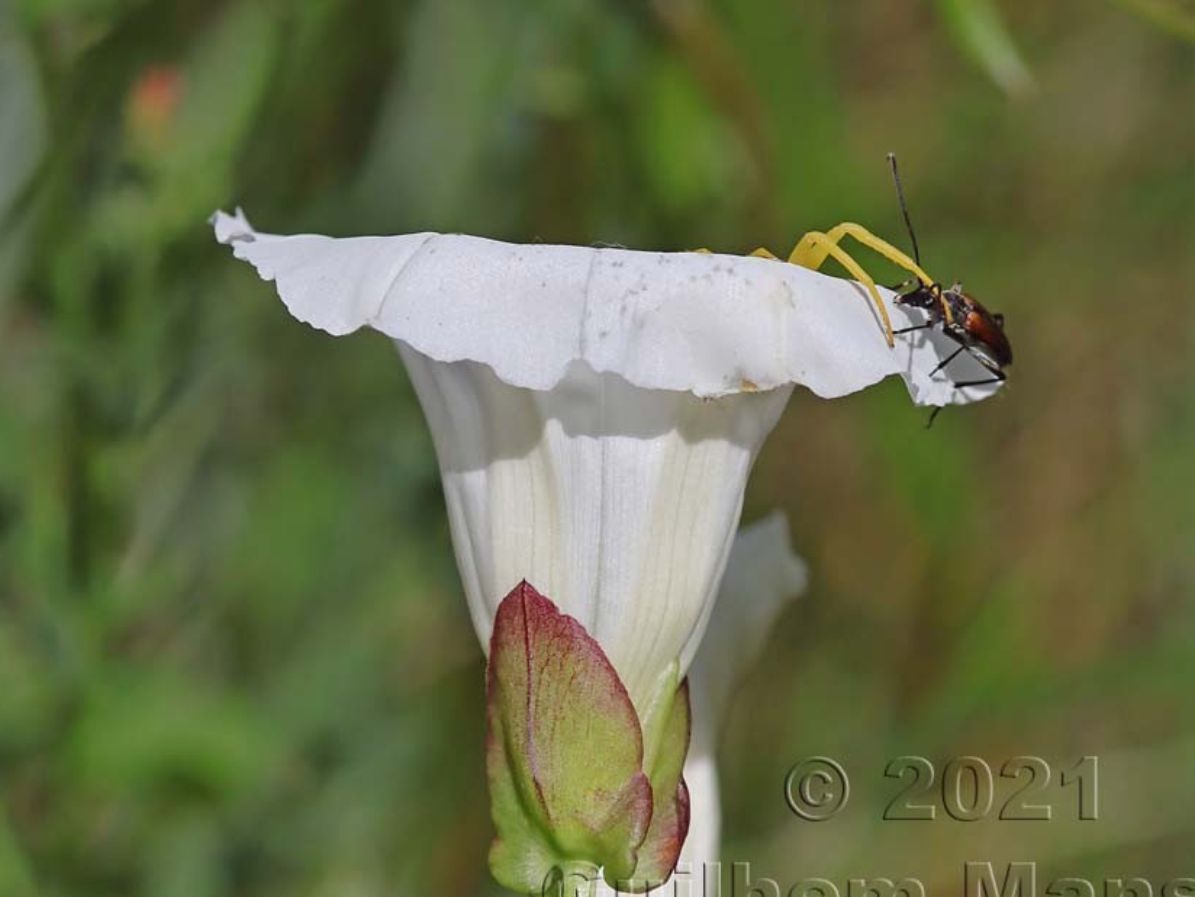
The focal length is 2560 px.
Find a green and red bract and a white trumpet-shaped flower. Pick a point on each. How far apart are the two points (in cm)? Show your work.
Green and red bract: pixel (577, 756), depth ≈ 15.9 cm
White trumpet-shaped flower: pixel (596, 404), depth ≈ 15.9 cm
Offset across the image ≈ 2.2 cm
Depth offset = 15.9 - 15.9 = 0.0 cm
Total distance = √(offset across the image² + depth offset²) = √(2.2² + 0.0²) = 2.2 cm
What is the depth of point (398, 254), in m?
0.15
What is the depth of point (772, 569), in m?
0.19
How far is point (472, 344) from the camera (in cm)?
14.9
